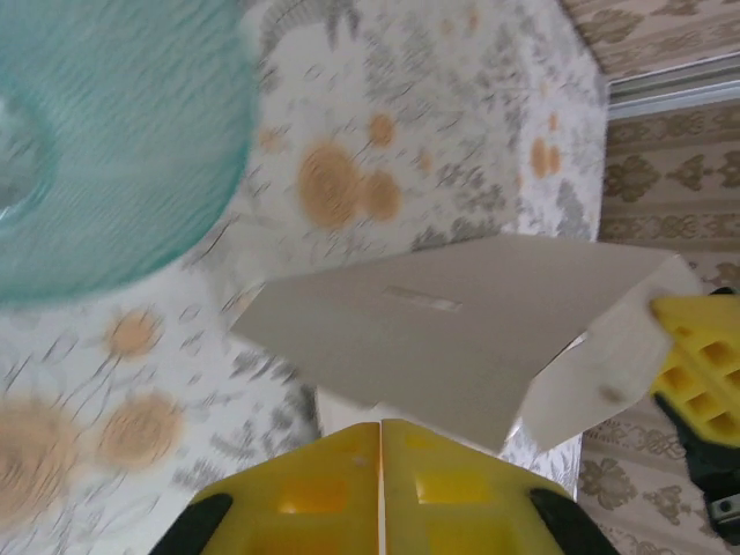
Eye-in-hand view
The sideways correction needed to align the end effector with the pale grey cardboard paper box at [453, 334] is 25 millimetres right.
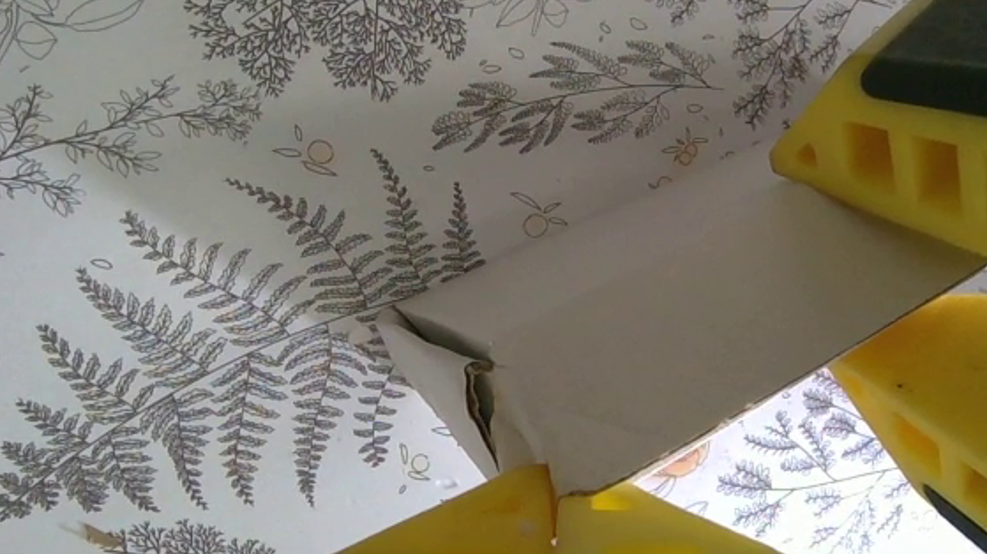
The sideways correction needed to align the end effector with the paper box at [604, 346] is 7 millimetres right.
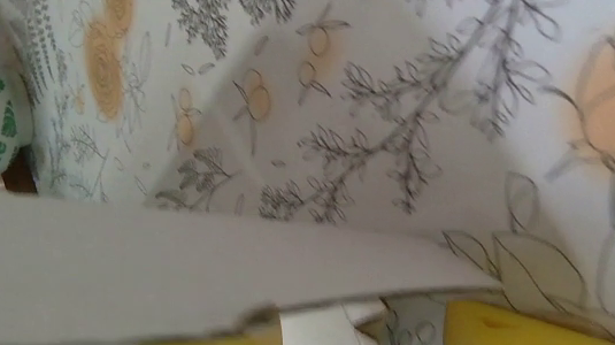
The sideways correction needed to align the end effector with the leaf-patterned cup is 227 millimetres left.
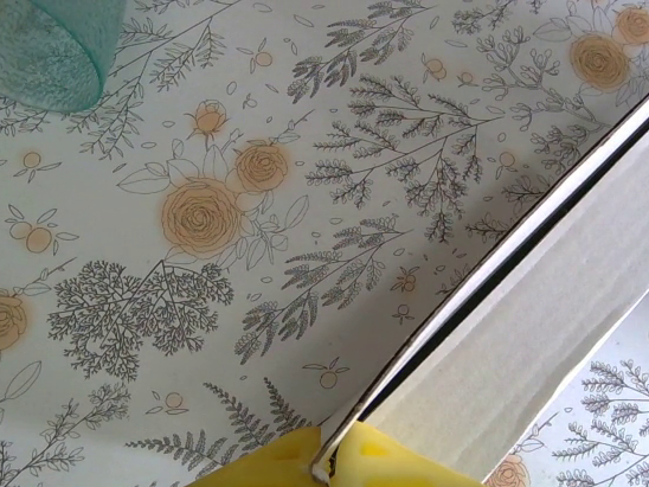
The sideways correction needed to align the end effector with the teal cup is 152 millimetres left.
